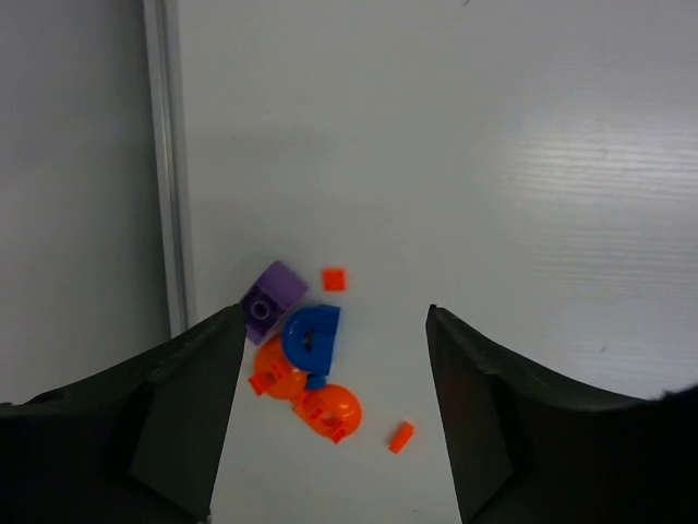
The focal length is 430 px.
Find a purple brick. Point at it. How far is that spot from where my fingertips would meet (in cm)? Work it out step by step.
Where the fingertips would meet: at (333, 315), depth ~ 14.9 cm
Purple brick: at (274, 297), depth ~ 29.9 cm
Ahead = object depth - fingertip depth = 29.9 - 14.9 = 15.0 cm
Right of the fingertips ~ -4.8 cm
Down from the fingertips ~ 0.6 cm
Straight-line distance = sqrt(ahead**2 + right**2 + down**2) = sqrt(15.0**2 + (-4.8)**2 + 0.6**2) = 15.8 cm
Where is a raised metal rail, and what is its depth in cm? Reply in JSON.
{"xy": [163, 165], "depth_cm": 31.9}
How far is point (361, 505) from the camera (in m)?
0.351
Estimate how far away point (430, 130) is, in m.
0.279
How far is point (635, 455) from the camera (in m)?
0.044
